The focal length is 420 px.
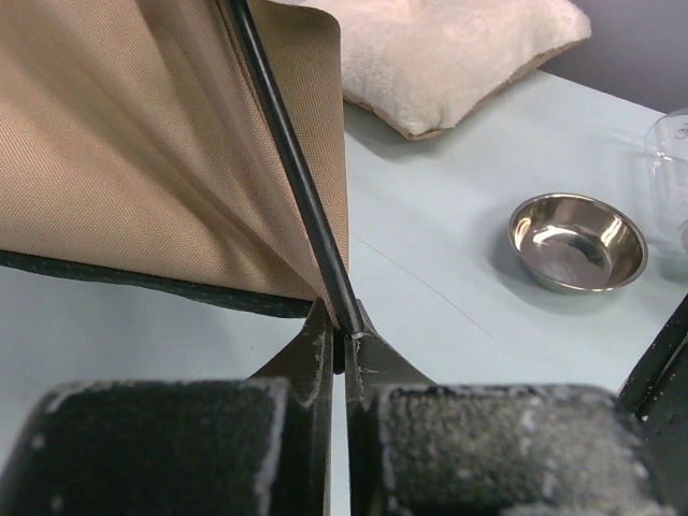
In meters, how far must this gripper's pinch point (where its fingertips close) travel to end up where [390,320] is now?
0.234

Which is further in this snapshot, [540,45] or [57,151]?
[540,45]

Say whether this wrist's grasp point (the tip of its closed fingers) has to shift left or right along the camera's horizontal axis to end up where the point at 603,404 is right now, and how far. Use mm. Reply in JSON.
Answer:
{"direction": "right", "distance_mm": 23}

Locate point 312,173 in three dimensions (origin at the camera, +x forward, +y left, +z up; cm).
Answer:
(13.5, 1.1, 2.8)

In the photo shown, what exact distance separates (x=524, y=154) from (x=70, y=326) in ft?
1.734

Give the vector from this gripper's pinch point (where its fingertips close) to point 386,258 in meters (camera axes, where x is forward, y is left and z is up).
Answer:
(0.273, -0.041, 0.020)

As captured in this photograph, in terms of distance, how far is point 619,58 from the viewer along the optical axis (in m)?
0.597

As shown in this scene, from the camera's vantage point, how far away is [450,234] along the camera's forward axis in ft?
1.434

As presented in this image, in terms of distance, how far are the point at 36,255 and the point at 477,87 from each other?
1.554ft

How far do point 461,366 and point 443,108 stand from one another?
0.945 feet

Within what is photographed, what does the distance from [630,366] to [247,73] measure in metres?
0.363

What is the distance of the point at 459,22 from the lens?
494 millimetres

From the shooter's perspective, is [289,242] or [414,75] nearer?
[289,242]

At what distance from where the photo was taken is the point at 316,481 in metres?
0.063

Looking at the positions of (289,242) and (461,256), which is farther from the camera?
(461,256)

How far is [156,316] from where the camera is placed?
15.61 inches

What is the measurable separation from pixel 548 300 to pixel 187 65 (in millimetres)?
354

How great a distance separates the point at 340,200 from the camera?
139 mm

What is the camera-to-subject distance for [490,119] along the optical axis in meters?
0.558

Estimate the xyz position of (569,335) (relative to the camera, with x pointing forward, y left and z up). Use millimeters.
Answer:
(357, -189, -64)

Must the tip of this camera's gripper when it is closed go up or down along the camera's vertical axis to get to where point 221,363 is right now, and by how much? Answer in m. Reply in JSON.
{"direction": "down", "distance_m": 0.071}

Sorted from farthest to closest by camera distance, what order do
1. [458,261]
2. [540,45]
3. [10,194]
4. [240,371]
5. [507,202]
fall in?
[540,45]
[507,202]
[458,261]
[240,371]
[10,194]

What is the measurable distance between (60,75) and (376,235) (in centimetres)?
33.2

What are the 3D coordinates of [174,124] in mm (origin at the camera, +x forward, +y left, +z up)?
(138, 57, 45)

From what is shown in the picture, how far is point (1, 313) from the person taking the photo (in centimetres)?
41.0

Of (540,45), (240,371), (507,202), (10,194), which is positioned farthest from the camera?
(540,45)

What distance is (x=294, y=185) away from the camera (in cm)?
12.6
